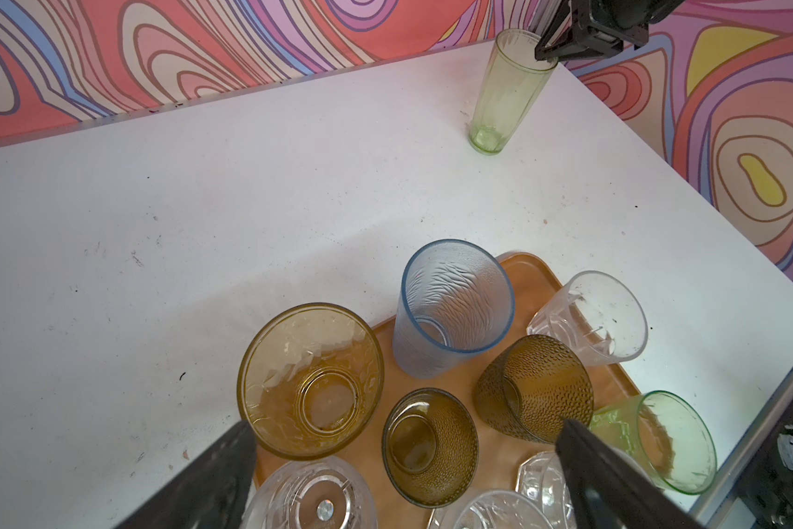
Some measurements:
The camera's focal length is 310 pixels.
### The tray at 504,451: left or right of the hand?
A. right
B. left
A

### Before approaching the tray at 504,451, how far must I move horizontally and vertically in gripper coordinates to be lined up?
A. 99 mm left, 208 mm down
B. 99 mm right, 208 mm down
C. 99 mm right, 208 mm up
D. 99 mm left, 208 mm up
B

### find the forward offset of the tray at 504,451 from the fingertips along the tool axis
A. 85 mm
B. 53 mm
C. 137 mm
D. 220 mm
C

